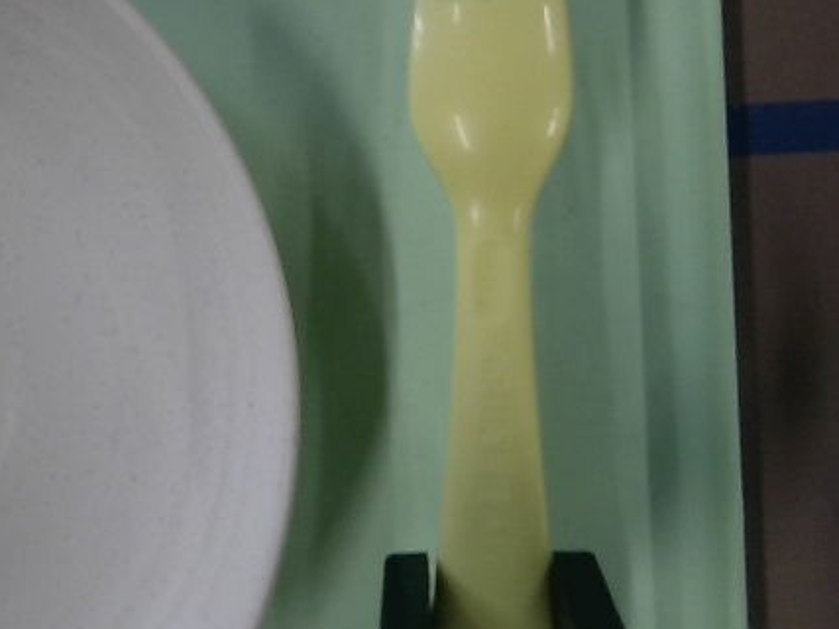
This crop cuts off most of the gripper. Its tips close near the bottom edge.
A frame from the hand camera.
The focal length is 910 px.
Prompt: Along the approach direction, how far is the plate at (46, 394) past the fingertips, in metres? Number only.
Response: 0.026

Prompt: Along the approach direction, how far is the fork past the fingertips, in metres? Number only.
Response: 0.011

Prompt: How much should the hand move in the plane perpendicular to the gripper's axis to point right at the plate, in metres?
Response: 0.088 left, 0.033 up

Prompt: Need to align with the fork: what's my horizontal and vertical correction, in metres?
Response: 0.000 left, 0.098 up

